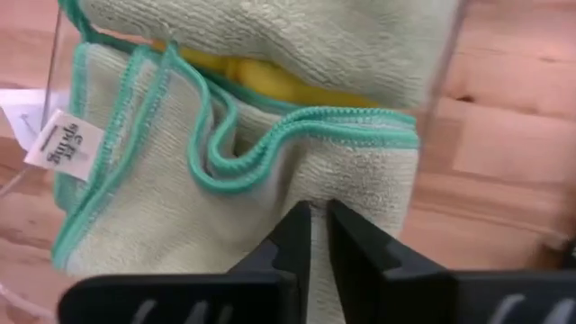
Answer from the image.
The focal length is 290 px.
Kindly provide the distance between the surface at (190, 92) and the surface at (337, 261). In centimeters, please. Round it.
Close to 8 centimeters.
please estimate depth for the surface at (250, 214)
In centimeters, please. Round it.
Maybe 11 centimeters.
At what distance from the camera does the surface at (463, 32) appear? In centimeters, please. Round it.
The depth is 19 centimeters.
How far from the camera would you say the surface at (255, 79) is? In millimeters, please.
About 114 millimeters from the camera.
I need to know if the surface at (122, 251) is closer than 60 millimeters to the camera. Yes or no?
No
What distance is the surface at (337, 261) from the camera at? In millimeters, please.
The camera is 89 millimeters from the surface at (337, 261).
